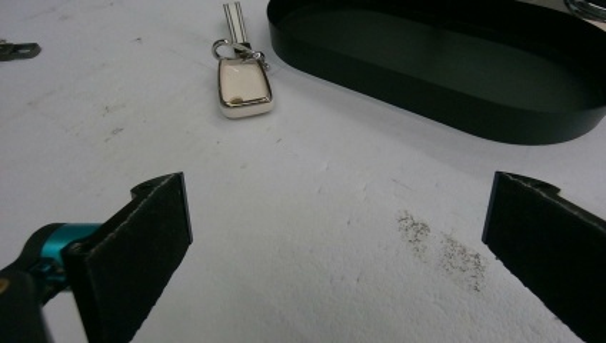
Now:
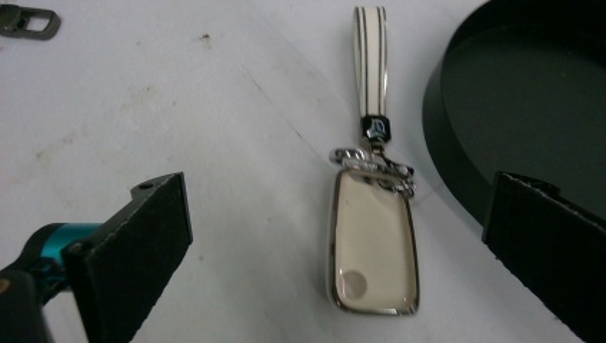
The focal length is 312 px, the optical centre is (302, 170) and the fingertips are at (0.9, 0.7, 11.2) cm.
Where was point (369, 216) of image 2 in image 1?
[240, 75]
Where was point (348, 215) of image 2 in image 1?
[228, 78]
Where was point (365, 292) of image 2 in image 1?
[241, 101]
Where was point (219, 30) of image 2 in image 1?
[147, 35]
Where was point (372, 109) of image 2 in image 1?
[239, 41]
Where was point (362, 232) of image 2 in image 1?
[237, 82]
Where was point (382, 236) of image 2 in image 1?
[248, 80]
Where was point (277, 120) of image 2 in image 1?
[186, 61]
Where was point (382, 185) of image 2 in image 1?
[247, 62]
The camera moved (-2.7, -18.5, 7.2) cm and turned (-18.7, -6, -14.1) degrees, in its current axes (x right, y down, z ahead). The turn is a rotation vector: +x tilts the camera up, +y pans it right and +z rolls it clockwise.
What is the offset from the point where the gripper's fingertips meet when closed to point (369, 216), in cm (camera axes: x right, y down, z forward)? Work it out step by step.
Same point in image 1: (240, 75)
Lens distortion: small
With the camera's turn undone = (240, 75) rotated by (18.7, 6, 14.1) degrees = (308, -62)
Disparity in y = -62 − 216 = -278 px
Pixels from centre = -62 − 170 = -232 px
Depth = (focal length × move down − pixels from centre × move ahead) ÷ disparity = (312 × (-18.5) − (-232) × 7.2) ÷ (-278) = (-5772 − (-1670.4)) ÷ (-278) = -4101.6 ÷ (-278) = 14.8 cm
Right of the camera = (x − centre x) × depth ÷ focal length = (369 − 302) × 14.8 ÷ 312 = 3.2 cm
Down from the camera = (y − centre y) × depth ÷ focal length = (216 − 170) × 14.8 ÷ 312 = 2.2 cm
From the fingertips = (right, down, depth) − fingertips = (3.2, 2.2, 14.8) − (0.9, 0.7, 11.2) = (2.3, 1.5, 3.6) cm
Is that point where the fingertips would close? no
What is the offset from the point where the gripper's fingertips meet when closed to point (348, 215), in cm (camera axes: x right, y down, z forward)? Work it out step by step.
Same point in image 1: (228, 78)
Lens distortion: small
With the camera's turn undone = (228, 78) rotated by (18.7, 6, 14.1) degrees = (294, -61)
Disparity in y = -61 − 215 = -276 px
Pixels from centre = -61 − 170 = -231 px
Depth = (focal length × move down − pixels from centre × move ahead) ÷ disparity = (312 × (-18.5) − (-231) × 7.2) ÷ (-276) = (-5772 − (-1663.2)) ÷ (-276) = -4108.8 ÷ (-276) = 14.9 cm
Right of the camera = (x − centre x) × depth ÷ focal length = (348 − 302) × 14.9 ÷ 312 = 2.2 cm
Down from the camera = (y − centre y) × depth ÷ focal length = (215 − 170) × 14.9 ÷ 312 = 2.1 cm
From the fingertips = (right, down, depth) − fingertips = (2.2, 2.1, 14.9) − (0.9, 0.7, 11.2) = (1.3, 1.4, 3.7) cm
Is that point where the fingertips would close? no
